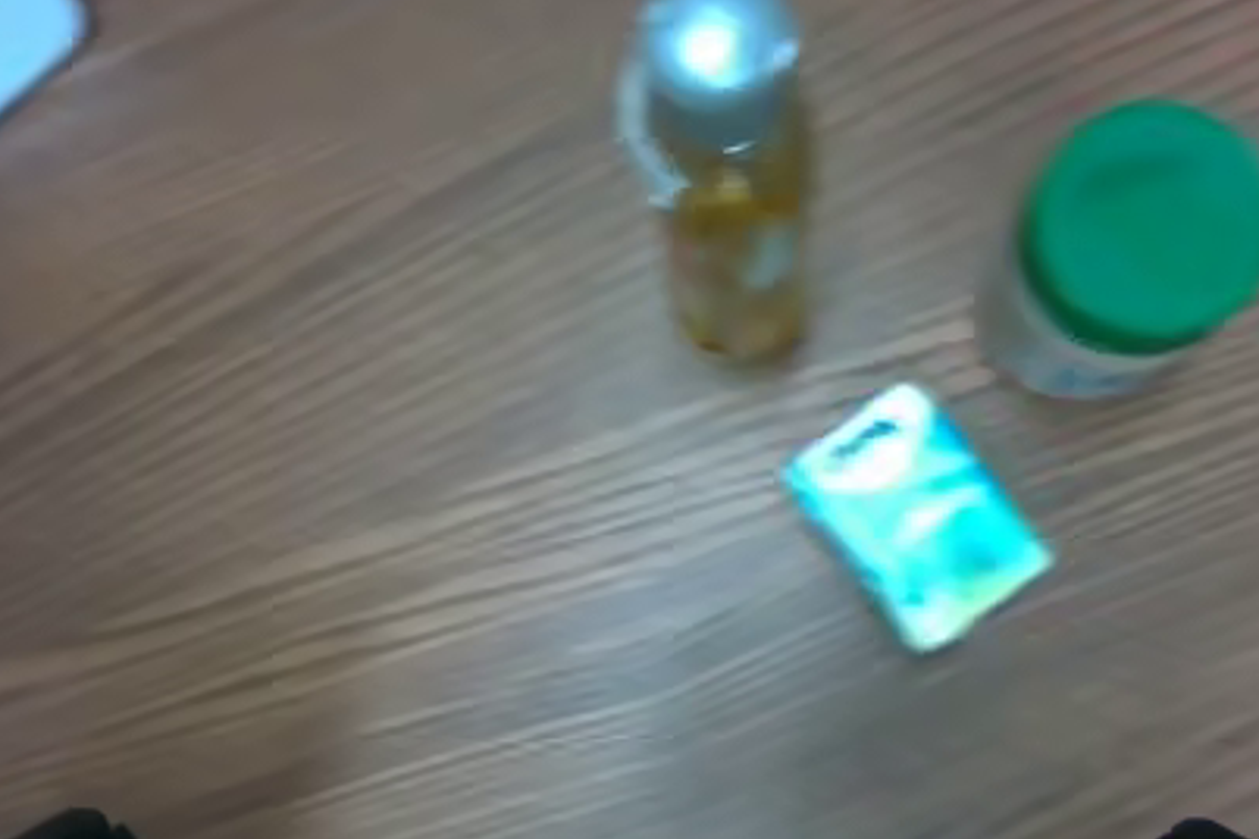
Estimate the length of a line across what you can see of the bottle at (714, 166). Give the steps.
Real size ~ 4.0 cm
Edges: (640, 175), (808, 157)
Size in the image = sqrt((808 - 640)**2 + (175 - 157)**2) = 169 px
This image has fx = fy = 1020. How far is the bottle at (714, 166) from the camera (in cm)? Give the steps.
Distance from the camera = focal length * real size / size in the image = 1020 * 4.0 / 169 = 24.1 cm
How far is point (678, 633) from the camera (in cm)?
35.0
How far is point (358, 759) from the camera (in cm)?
35.6
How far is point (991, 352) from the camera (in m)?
0.342
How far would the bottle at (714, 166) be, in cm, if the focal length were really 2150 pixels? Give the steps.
Distance from the camera = focal length * real size / size in the image = 2150 * 4.0 / 169 = 50.9 cm
